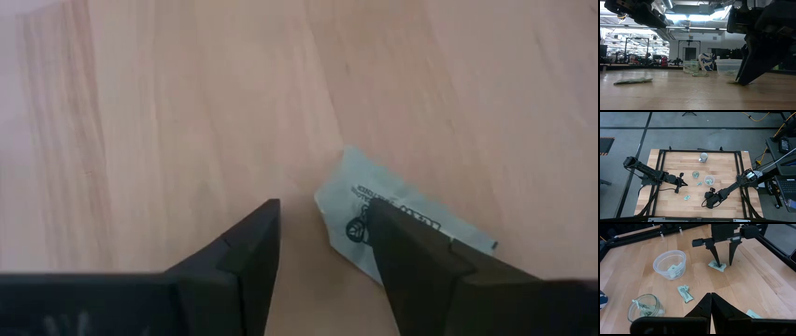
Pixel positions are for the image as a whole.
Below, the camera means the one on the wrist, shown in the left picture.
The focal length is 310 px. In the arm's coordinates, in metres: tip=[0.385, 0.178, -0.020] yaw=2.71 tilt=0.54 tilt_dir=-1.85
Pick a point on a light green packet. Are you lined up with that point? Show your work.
Light green packet: pixel (389, 186)
Where the gripper would land: (329, 219)
Offset right in the image ~ 0.020 m
Offset up in the image ~ 0.011 m
Image right, in the arm's axes = (cos(yaw), sin(yaw)) = (cos(2.71), sin(2.71)) = (-0.908, 0.418)
Image up, in the arm's axes = (-sin(yaw), cos(yaw)) = (-0.418, -0.908)
Move = offset right * image right + offset up * image up = 0.020 * (-0.908, 0.418) + 0.011 * (-0.418, -0.908) = (-0.023, -0.002) m
New position = tip + move = (0.385, 0.178) + (-0.023, -0.002) = (0.362, 0.176) m
Length of the move = sqrt((-0.023)**2 + (-0.002)**2) = 0.023 m
Lined up (within 0.02 m)? 0.023 >= 0.02, so no
